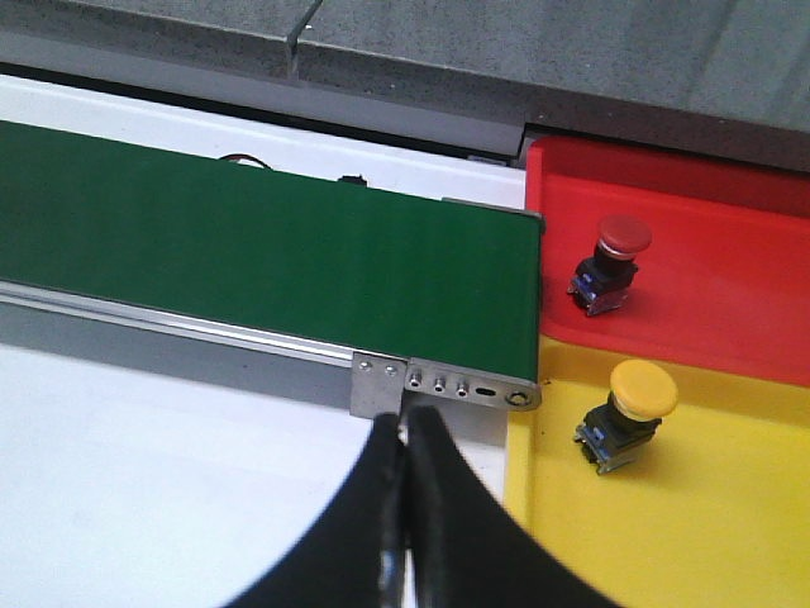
Which side of the frame should the arm head for if it wants to avoid the red button near (623, 233): right or left?
left
On a round trip from its current spot to the red button near (623, 233) and back, does the gripper's return leg head left in the camera view?
yes
If pixel rows were numbered from the bottom of the photo upward, which of the yellow button near (646, 392) or the red button near (623, 233) would sit on a higher-numbered row?
the red button
Which word, right or left, makes 'the yellow button near (646, 392) is not to the ___ of the gripper' false from the camera's view?
right
